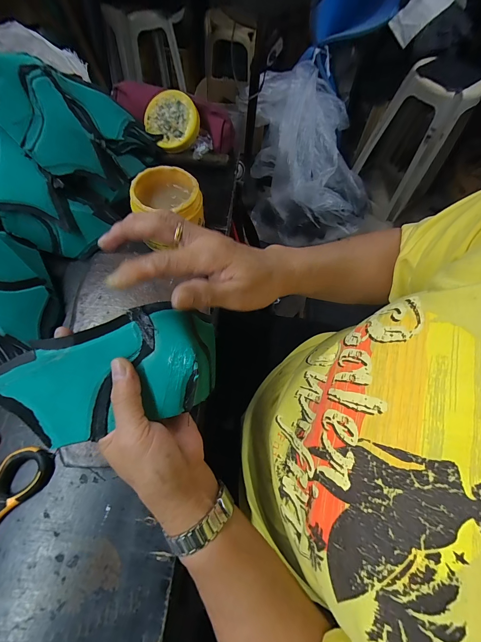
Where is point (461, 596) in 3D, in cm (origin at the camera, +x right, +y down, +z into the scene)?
(10.1, 12.6, 13.2)

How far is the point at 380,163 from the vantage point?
1.481m

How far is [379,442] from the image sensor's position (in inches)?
7.62

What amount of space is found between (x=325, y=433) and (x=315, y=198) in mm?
1269

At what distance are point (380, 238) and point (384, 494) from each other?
0.868ft

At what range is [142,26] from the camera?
50.67 inches

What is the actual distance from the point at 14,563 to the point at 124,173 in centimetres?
47.2

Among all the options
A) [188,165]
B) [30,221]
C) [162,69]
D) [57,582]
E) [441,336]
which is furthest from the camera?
[162,69]

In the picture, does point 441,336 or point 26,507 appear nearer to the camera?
point 441,336

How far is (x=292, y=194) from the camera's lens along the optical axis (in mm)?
1307

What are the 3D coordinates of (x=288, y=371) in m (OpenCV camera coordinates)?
(0.065, 0.069, 0.394)

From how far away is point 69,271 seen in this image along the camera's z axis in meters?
0.420

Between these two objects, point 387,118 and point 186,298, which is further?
point 387,118

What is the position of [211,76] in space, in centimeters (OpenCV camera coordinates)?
(-16.5, -137.5, 163.3)

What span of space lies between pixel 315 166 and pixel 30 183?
4.134 ft

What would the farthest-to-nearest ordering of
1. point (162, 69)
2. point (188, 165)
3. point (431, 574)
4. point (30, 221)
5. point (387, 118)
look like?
point (162, 69), point (387, 118), point (188, 165), point (30, 221), point (431, 574)

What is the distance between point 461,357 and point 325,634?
0.785 feet

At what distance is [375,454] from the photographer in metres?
0.192

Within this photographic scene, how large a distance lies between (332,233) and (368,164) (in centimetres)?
41.5

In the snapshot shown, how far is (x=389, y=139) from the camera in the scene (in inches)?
52.33

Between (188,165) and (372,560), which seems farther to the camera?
(188,165)

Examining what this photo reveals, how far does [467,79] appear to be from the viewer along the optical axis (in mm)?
1064

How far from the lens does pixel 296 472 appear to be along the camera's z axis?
25.9 centimetres
